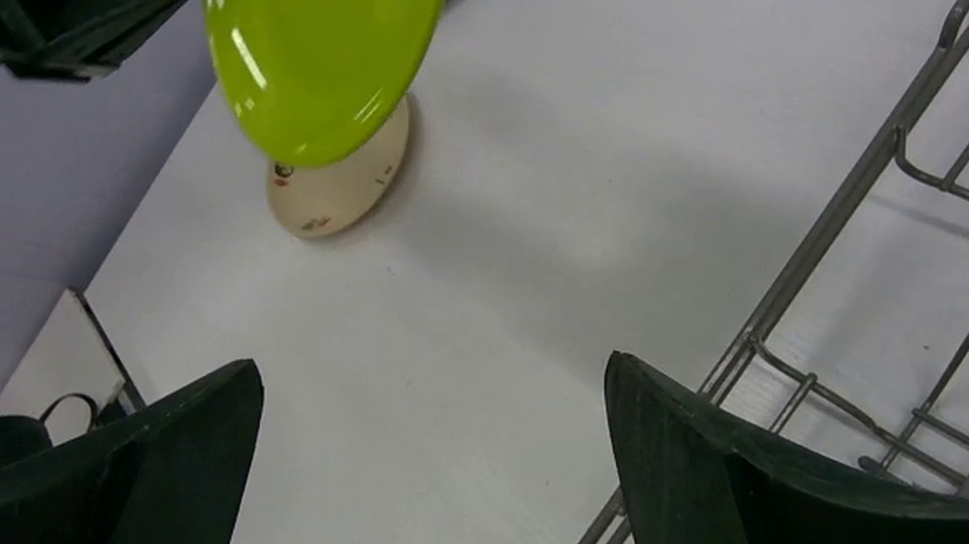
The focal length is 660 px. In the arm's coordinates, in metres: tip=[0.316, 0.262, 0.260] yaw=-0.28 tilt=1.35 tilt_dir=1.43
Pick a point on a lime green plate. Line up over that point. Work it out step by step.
Lime green plate: at (325, 4)
Spot straight below the gripper: (691, 485)
Gap right in the image ≈ -0.049 m
Gap up in the image ≈ 0.146 m
Image right, in the arm's axes = (cos(yaw), sin(yaw)) = (cos(-0.28), sin(-0.28)) = (0.961, -0.276)
Image up, in the arm's axes = (-sin(yaw), cos(yaw)) = (0.276, 0.961)
Move = gap right * image right + gap up * image up = -0.049 * (0.961, -0.276) + 0.146 * (0.276, 0.961) = (-0.007, 0.154) m
New position = tip + move = (0.316, 0.262) + (-0.007, 0.154) = (0.309, 0.416) m
Distance to move = sqrt((-0.007)^2 + 0.154^2) = 0.154 m
Lined up already (within 0.02 m)? 0.154 >= 0.02, so no
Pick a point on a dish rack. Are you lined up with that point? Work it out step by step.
Dish rack: at (755, 336)
Spot straight below the gripper: (691, 485)
Gap right in the image ≈ 0.052 m
Gap up in the image ≈ 0.043 m
Image right, in the arm's axes = (cos(yaw), sin(yaw)) = (cos(-0.28), sin(-0.28)) = (0.961, -0.276)
Image up, in the arm's axes = (-sin(yaw), cos(yaw)) = (0.276, 0.961)
Move = gap right * image right + gap up * image up = 0.052 * (0.961, -0.276) + 0.043 * (0.276, 0.961) = (0.062, 0.027) m
New position = tip + move = (0.316, 0.262) + (0.062, 0.027) = (0.378, 0.289) m
Distance to move = sqrt(0.062^2 + 0.027^2) = 0.068 m
Lined up (within 0.02 m)? 0.068 >= 0.02, so no
